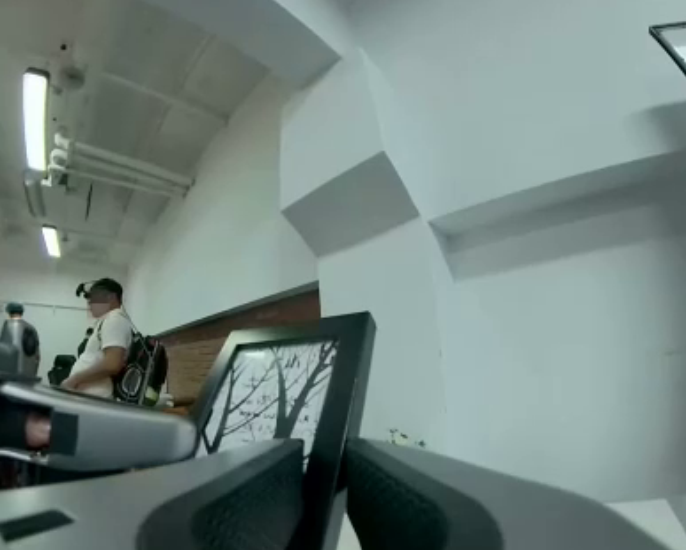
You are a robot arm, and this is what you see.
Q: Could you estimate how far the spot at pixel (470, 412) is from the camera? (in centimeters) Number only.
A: 69.2
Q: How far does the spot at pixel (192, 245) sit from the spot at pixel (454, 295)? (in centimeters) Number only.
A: 209.8
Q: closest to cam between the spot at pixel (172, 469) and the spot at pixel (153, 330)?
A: spot at pixel (172, 469)
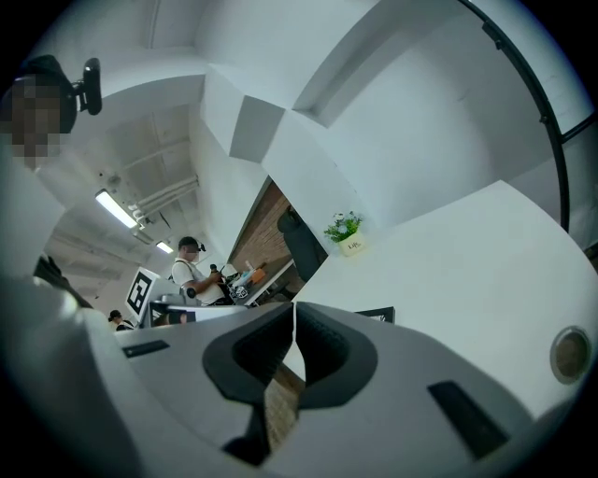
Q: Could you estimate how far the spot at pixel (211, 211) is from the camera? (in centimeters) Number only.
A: 258.2
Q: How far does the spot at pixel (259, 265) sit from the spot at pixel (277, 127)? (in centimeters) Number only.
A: 259.0
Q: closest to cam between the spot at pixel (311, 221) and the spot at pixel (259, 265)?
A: spot at pixel (311, 221)
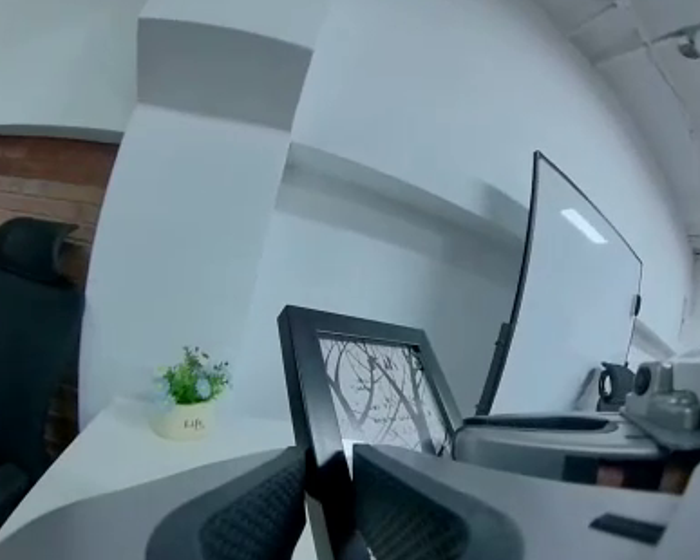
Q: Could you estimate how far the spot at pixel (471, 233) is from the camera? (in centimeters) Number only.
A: 106.5
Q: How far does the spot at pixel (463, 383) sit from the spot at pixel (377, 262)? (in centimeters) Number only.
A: 64.6
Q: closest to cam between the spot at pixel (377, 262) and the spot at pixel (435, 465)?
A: spot at pixel (435, 465)
